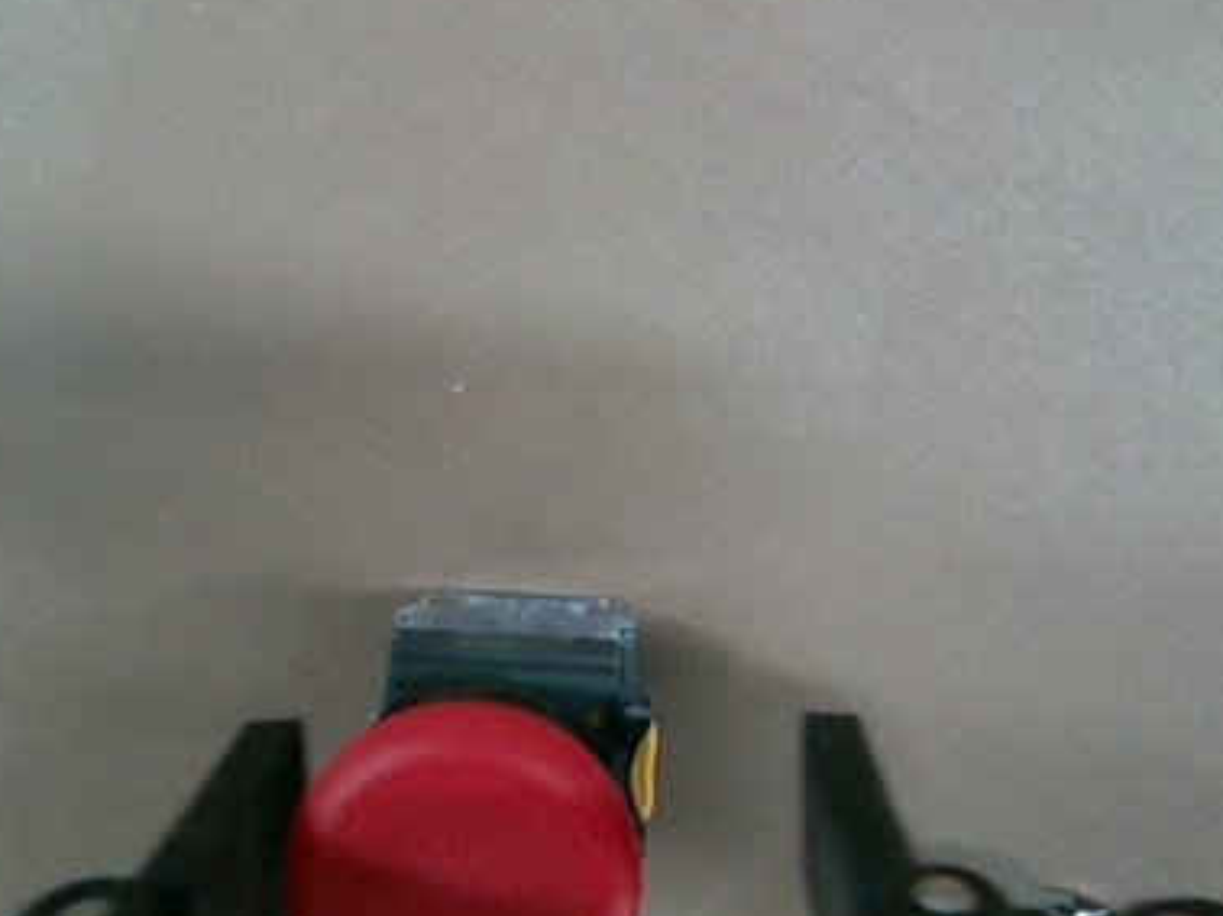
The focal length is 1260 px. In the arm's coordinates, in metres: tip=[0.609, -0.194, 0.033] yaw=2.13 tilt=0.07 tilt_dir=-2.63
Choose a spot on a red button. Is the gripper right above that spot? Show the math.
Red button: at (464, 872)
Spot straight below the gripper: (555, 776)
Error right in the picture ≈ -0.009 m
Error up in the picture ≈ -0.001 m
Picture right, in the arm's axes = (cos(yaw), sin(yaw)) = (cos(2.13), sin(2.13)) = (-0.531, 0.848)
Picture up, in the arm's axes = (-sin(yaw), cos(yaw)) = (-0.848, -0.531)
Move = error right * picture right + error up * picture up = -0.009 * (-0.531, 0.848) + (-0.001) * (-0.848, -0.531) = (0.006, -0.007) m
Target = tip + move = (0.609, -0.194) + (0.006, -0.007) = (0.615, -0.201) m
Length of the move = sqrt(0.006^2 + (-0.007)^2) = 0.009 m
Lined up (within 0.02 m)? 0.009 < 0.02, so yes
